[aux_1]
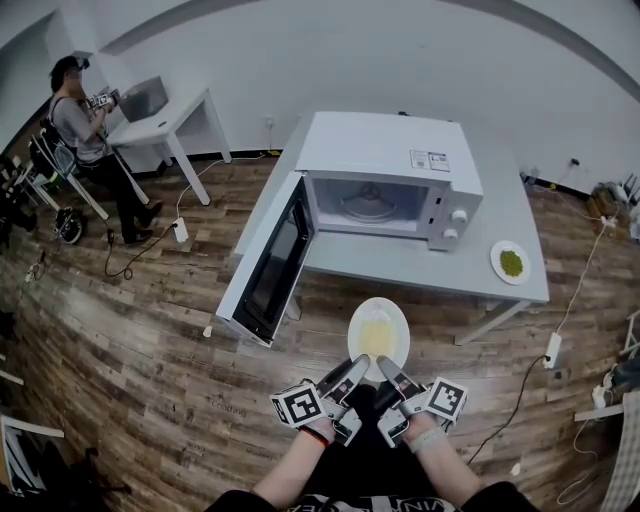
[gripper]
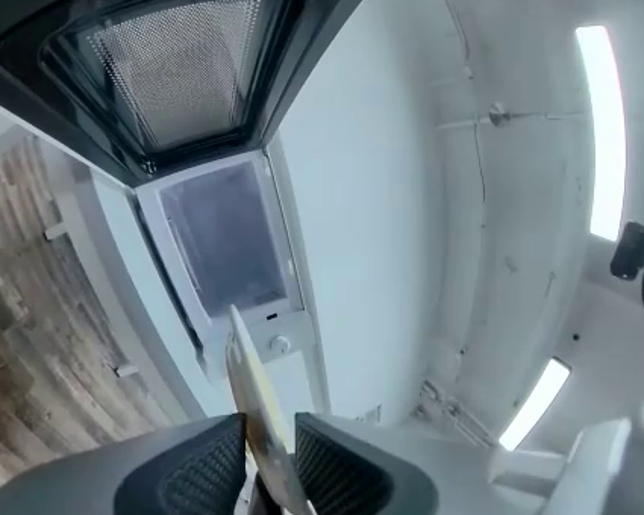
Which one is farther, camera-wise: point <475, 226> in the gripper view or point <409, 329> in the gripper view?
point <409, 329> in the gripper view

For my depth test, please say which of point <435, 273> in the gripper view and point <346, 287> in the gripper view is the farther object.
point <435, 273> in the gripper view

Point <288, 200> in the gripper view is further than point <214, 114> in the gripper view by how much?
4.5 ft

